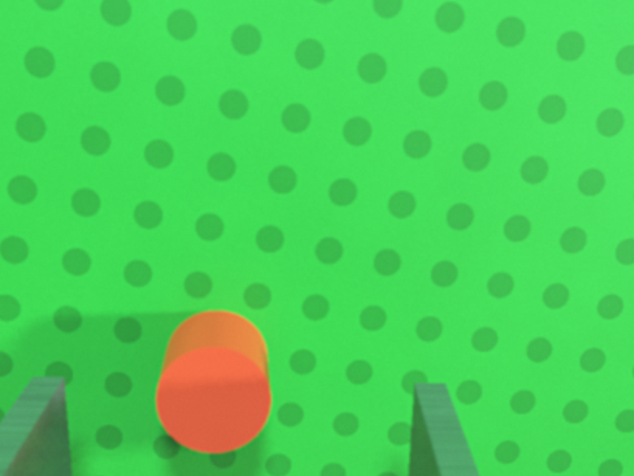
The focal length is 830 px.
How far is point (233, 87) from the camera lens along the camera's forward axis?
16.0cm

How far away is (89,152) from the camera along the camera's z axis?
0.160 m

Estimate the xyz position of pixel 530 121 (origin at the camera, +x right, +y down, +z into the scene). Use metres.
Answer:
(0.042, -0.023, 0.166)

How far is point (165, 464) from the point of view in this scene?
0.176 metres

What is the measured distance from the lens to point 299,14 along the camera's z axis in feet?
0.518

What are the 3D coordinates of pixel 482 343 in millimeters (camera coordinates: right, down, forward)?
(35, 22, 176)

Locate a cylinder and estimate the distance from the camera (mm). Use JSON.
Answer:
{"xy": [214, 383], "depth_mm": 151}

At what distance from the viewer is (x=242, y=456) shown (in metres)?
0.178

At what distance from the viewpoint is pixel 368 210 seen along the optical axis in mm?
168

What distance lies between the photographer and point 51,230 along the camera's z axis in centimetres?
16.3

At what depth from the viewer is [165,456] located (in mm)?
176
